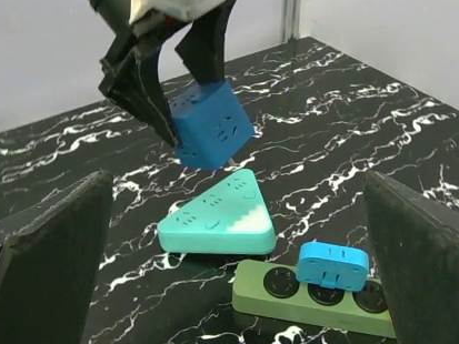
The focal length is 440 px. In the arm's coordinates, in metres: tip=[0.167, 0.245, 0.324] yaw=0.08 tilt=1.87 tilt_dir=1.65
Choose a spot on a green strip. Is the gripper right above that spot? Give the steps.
Green strip: pixel (281, 291)
Spot straight below the gripper: below the picture
Offset right in the picture ≈ 0.039 m
Offset up in the picture ≈ 0.161 m
Picture right, in the arm's axes = (cos(yaw), sin(yaw)) = (cos(0.08), sin(0.08)) = (0.997, 0.080)
Picture up, in the arm's axes = (-sin(yaw), cos(yaw)) = (-0.080, 0.997)
Move = offset right × picture right + offset up × picture up = 0.039 × (0.997, 0.080) + 0.161 × (-0.080, 0.997) = (0.026, 0.164) m
Goal = tip + move = (0.167, 0.245) + (0.026, 0.164) = (0.193, 0.409) m
Length of the move = √(0.026² + 0.164²) = 0.166 m
Lined up (within 0.02 m)? 0.166 ≥ 0.02, so no
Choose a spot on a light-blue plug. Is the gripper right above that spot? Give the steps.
Light-blue plug: pixel (331, 263)
Spot straight below the gripper: below the picture
Offset right in the picture ≈ 0.082 m
Offset up in the picture ≈ 0.153 m
Picture right, in the arm's axes = (cos(yaw), sin(yaw)) = (cos(0.08), sin(0.08)) = (0.997, 0.080)
Picture up, in the arm's axes = (-sin(yaw), cos(yaw)) = (-0.080, 0.997)
Move = offset right × picture right + offset up × picture up = 0.082 × (0.997, 0.080) + 0.153 × (-0.080, 0.997) = (0.070, 0.159) m
Goal = tip + move = (0.167, 0.245) + (0.070, 0.159) = (0.237, 0.404) m
Length of the move = √(0.070² + 0.159²) = 0.174 m
Lined up (within 0.02 m)? 0.174 ≥ 0.02, so no
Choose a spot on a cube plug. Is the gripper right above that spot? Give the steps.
Cube plug: pixel (210, 125)
Spot straight below the gripper: below the picture
Offset right in the picture ≈ -0.025 m
Offset up in the picture ≈ 0.208 m
Picture right, in the arm's axes = (cos(yaw), sin(yaw)) = (cos(0.08), sin(0.08)) = (0.997, 0.080)
Picture up, in the arm's axes = (-sin(yaw), cos(yaw)) = (-0.080, 0.997)
Move = offset right × picture right + offset up × picture up = -0.025 × (0.997, 0.080) + 0.208 × (-0.080, 0.997) = (-0.042, 0.205) m
Goal = tip + move = (0.167, 0.245) + (-0.042, 0.205) = (0.125, 0.450) m
Length of the move = √((-0.042)² + 0.205²) = 0.209 m
Lined up (within 0.02 m)? 0.209 ≥ 0.02, so no
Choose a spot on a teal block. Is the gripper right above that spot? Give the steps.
Teal block: pixel (219, 218)
Spot straight below the gripper: below the picture
Offset right in the picture ≈ -0.025 m
Offset up in the picture ≈ 0.249 m
Picture right, in the arm's axes = (cos(yaw), sin(yaw)) = (cos(0.08), sin(0.08)) = (0.997, 0.080)
Picture up, in the arm's axes = (-sin(yaw), cos(yaw)) = (-0.080, 0.997)
Move = offset right × picture right + offset up × picture up = -0.025 × (0.997, 0.080) + 0.249 × (-0.080, 0.997) = (-0.045, 0.246) m
Goal = tip + move = (0.167, 0.245) + (-0.045, 0.246) = (0.122, 0.491) m
Length of the move = √((-0.045)² + 0.246²) = 0.250 m
Lined up (within 0.02 m)? 0.250 ≥ 0.02, so no
